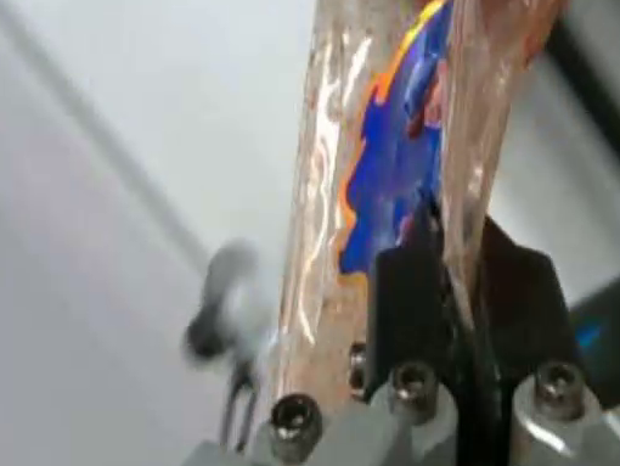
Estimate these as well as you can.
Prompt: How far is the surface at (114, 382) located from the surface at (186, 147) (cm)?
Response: 41.5

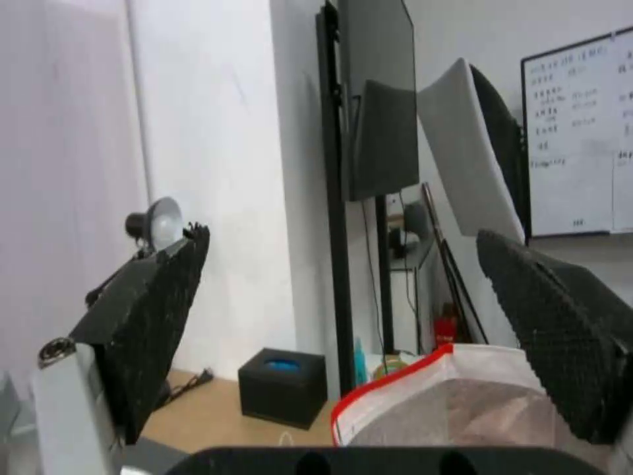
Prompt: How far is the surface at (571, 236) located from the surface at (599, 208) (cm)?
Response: 20.6

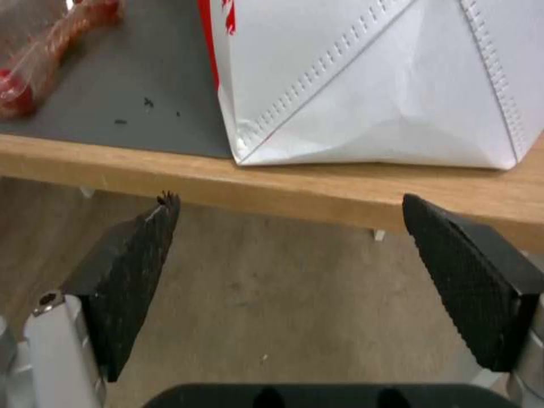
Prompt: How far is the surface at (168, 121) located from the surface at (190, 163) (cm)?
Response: 4.3

